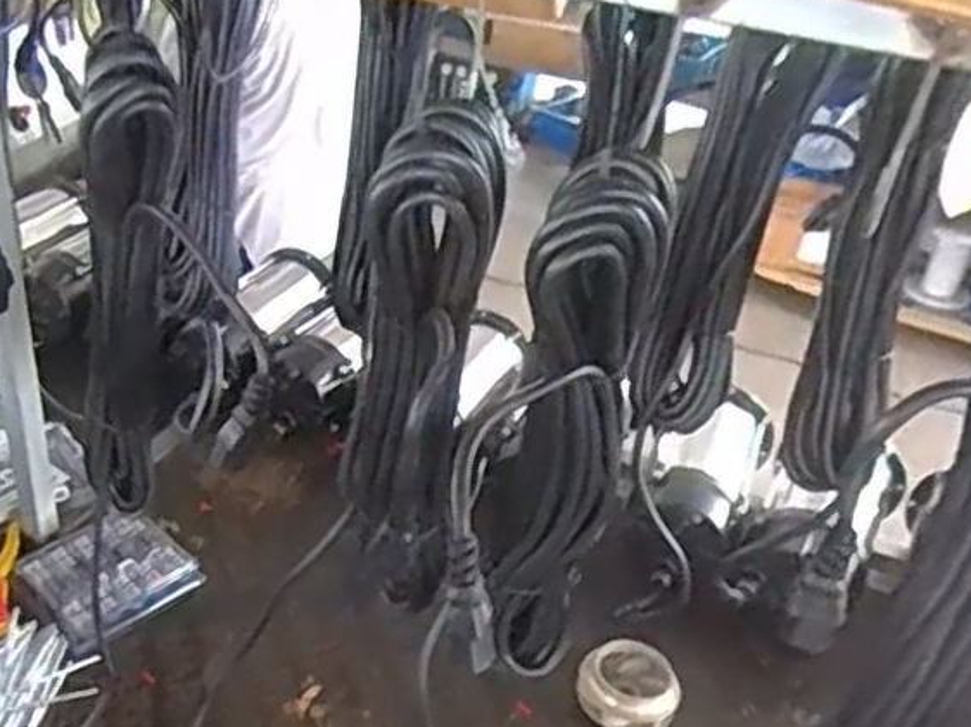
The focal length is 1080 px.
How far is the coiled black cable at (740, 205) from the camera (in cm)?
83.0
